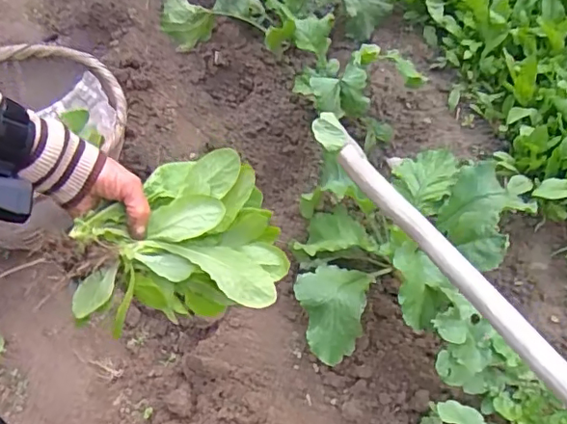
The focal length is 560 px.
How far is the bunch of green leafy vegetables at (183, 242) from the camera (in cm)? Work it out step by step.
Endpoints: (71, 309), (290, 262)
True size ≈ 22.0 cm
Size in pixels = √((290 - 71)² + (309 - 262)²) = 224 px
Distance = focal length × true size / size in pixels = 560 × 22.0 / 224 = 55.0 cm
